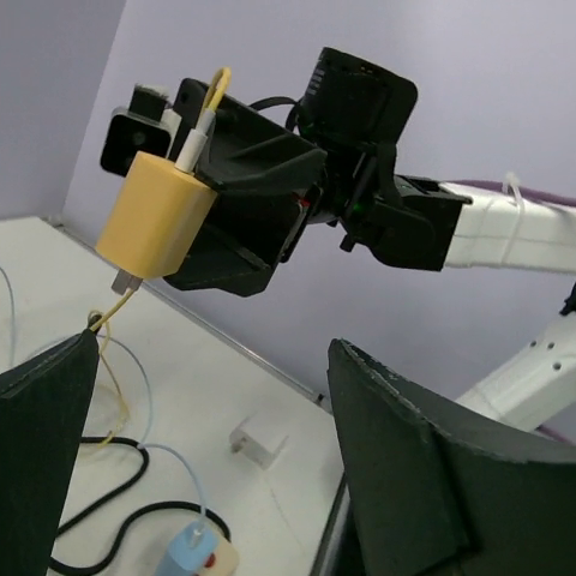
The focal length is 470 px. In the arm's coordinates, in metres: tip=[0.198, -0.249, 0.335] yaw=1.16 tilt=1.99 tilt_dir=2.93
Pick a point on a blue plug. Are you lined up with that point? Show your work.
Blue plug: at (187, 552)
Spot straight below the gripper: below the image
Offset right in the image ≈ 0.074 m
Offset up in the image ≈ 0.120 m
Image right, in the arm's axes = (cos(yaw), sin(yaw)) = (cos(1.16), sin(1.16)) = (0.399, 0.917)
Image up, in the arm's axes = (-sin(yaw), cos(yaw)) = (-0.917, 0.399)
Move = offset right · image right + offset up · image up = 0.074 · (0.399, 0.917) + 0.120 · (-0.917, 0.399) = (-0.081, 0.116) m
Target = tip + move = (0.198, -0.249) + (-0.081, 0.116) = (0.117, -0.133) m
Distance to move = √((-0.081)² + 0.116²) = 0.141 m
Lined up (within 0.02 m)? 0.141 ≥ 0.02, so no
